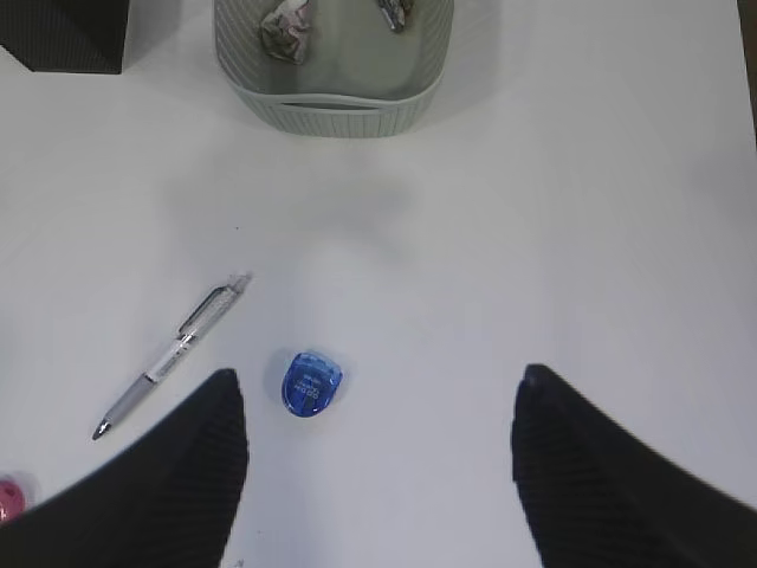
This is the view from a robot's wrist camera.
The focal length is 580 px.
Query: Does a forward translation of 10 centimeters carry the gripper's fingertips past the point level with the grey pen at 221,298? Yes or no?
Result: no
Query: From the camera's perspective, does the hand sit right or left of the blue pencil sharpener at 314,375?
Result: right
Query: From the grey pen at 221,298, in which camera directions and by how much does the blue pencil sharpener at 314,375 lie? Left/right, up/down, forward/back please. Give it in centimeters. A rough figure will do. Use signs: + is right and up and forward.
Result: +7, -5, -2
